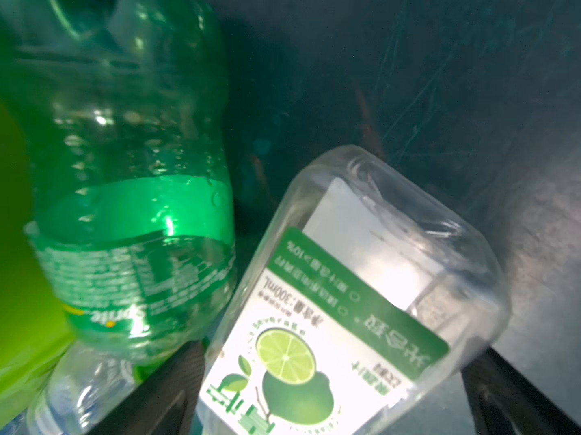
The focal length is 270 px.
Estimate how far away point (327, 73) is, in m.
0.10
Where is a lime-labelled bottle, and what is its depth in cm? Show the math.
Pixel: (369, 304)
Edge pixels: (245, 275), (418, 399)
Size in pixels = √((418 - 245)² + (399 - 275)²) = 213 px
Physical size ≈ 6.3 cm
Distance from the camera = focal length · physical size / size in pixels = 270 · 6.3 / 213 = 8.0 cm
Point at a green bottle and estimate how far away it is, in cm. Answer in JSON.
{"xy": [104, 59], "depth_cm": 7.2}
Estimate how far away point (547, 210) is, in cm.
9.0
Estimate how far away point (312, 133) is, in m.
0.11
